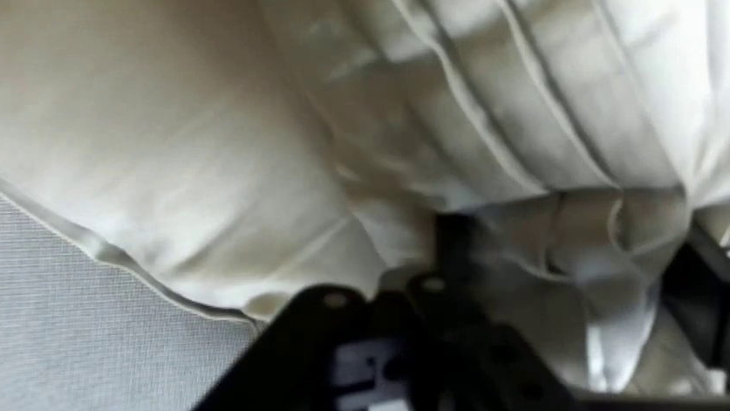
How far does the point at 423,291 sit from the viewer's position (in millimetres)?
122

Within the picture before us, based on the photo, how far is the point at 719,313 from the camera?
0.130 meters

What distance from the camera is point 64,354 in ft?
1.003

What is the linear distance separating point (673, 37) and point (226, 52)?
0.114 meters

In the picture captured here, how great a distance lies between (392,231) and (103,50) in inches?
3.66

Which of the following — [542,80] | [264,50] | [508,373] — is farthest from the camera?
[264,50]

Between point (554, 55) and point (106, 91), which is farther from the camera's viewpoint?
point (106, 91)

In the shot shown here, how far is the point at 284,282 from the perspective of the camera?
0.186 meters

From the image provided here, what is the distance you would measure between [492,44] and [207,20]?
0.290 ft

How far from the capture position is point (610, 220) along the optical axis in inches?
5.32

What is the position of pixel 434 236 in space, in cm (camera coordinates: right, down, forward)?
(1.6, 0.7, 14.9)

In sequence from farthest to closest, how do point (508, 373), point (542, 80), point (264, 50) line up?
point (264, 50) > point (542, 80) > point (508, 373)

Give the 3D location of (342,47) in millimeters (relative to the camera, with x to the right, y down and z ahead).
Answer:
(-5, -34, 139)

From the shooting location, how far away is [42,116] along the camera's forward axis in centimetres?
18.5

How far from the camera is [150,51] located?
0.588 ft

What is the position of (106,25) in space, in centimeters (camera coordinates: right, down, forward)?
(-6.8, -4.8, 17.8)

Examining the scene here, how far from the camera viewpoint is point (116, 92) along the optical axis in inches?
7.11

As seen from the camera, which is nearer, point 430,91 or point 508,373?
point 508,373

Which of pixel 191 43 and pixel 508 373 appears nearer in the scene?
pixel 508 373

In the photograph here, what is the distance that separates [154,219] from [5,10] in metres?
0.066

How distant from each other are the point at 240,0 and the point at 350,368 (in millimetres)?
108

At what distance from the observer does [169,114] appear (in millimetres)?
181
